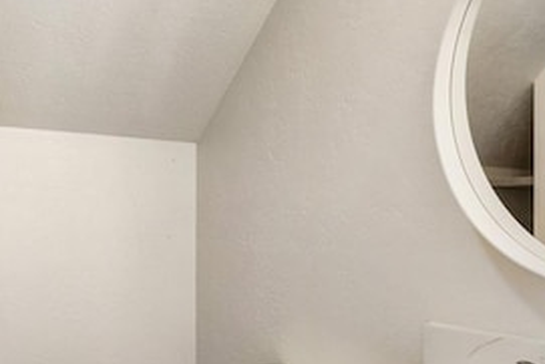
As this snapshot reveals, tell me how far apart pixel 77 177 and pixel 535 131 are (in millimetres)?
1382

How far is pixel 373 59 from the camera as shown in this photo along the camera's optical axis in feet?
5.08

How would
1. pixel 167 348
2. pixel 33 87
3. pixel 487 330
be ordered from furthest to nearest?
pixel 167 348 → pixel 33 87 → pixel 487 330

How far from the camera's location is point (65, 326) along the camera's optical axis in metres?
1.93

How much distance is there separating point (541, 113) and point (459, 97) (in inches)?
7.3

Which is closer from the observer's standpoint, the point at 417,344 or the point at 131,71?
the point at 417,344

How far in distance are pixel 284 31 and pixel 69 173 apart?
802 mm

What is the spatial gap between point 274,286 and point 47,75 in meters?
0.88

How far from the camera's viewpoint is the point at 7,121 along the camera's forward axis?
1.85 meters

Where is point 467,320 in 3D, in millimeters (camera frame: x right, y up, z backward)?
(422, -302, -1270)

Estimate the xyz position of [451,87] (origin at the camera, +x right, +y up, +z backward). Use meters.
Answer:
(0.40, 0.20, -1.35)

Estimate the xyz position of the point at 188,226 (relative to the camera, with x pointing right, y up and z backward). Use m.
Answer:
(-0.30, -0.17, -2.20)

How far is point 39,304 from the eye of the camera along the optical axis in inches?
74.3

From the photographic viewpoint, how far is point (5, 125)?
73.2 inches

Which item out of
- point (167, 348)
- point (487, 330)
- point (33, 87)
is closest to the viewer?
point (487, 330)

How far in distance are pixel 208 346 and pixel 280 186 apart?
69cm

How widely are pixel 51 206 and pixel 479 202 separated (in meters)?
1.30

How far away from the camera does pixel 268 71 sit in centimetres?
191

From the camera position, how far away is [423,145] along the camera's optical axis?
140 centimetres

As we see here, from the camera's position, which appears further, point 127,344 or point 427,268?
point 127,344

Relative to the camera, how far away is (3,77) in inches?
68.5

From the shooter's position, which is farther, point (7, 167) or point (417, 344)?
point (7, 167)

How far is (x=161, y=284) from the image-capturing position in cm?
214
